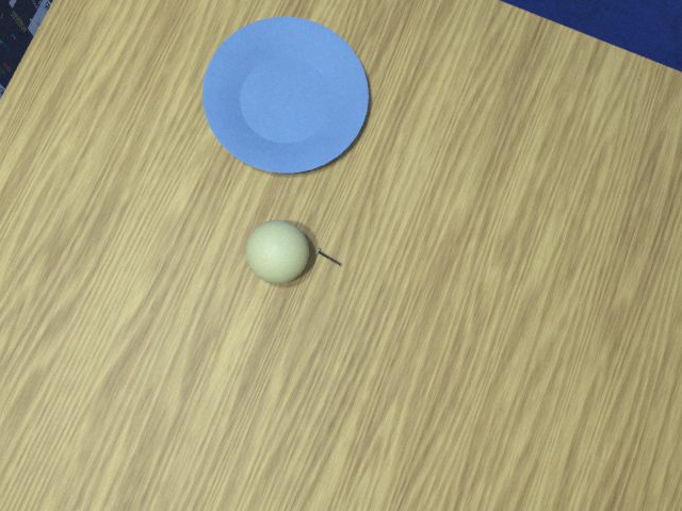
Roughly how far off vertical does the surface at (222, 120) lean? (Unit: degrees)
65 deg
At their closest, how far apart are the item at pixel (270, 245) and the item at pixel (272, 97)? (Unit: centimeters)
4.8 cm
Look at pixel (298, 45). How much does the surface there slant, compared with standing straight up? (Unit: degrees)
64 deg
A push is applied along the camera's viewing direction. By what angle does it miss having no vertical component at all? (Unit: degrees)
79 deg
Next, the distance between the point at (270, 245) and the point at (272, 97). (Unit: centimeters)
16.4 cm
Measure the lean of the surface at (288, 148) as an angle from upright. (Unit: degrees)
64 deg
